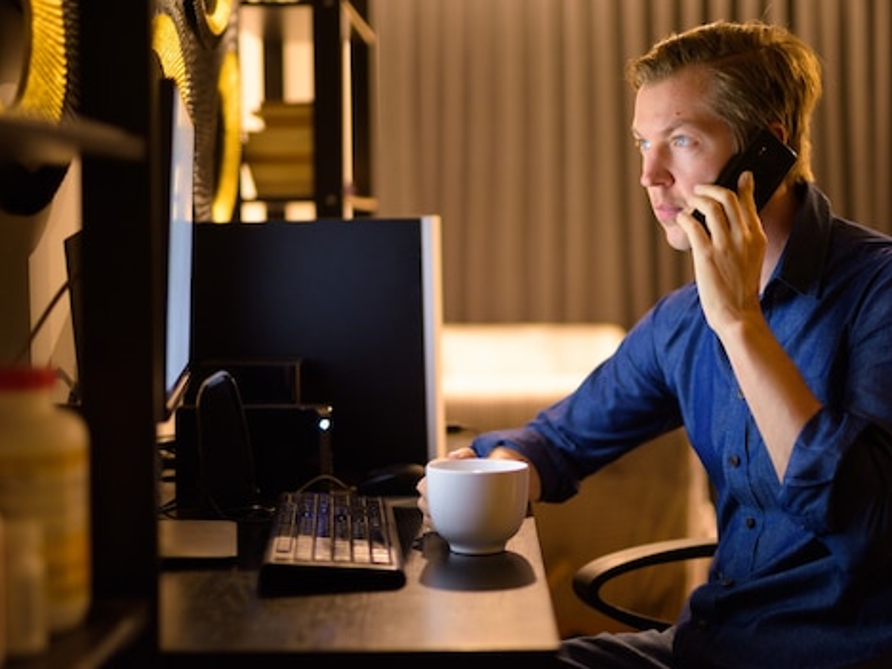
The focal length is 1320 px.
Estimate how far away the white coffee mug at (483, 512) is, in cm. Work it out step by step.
Edge pixels: (426, 504), (529, 504)
True size ≈ 10.3 cm
Size in the image = 529 - 426 = 103 px
Depth = focal length · true size / size in the image = 1320 · 10.3 / 103 = 132.0 cm
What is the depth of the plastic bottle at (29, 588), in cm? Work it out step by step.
Edge pixels: (24, 520), (27, 655)
True size ≈ 8.3 cm
Size in the image = √((27 - 24)² + (655 - 520)²) = 135 px
Depth = focal length · true size / size in the image = 1320 · 8.3 / 135 = 81.2 cm
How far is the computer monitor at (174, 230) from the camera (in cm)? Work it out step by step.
Edge pixels: (169, 79), (167, 417)
True size ≈ 37.4 cm
Size in the image = √((169 - 167)² + (417 - 79)²) = 338 px
Depth = focal length · true size / size in the image = 1320 · 37.4 / 338 = 146.1 cm
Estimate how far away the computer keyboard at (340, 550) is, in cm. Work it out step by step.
Edge pixels: (263, 556), (404, 556)
True size ≈ 13.6 cm
Size in the image = 404 - 263 = 141 px
Depth = focal length · true size / size in the image = 1320 · 13.6 / 141 = 127.3 cm
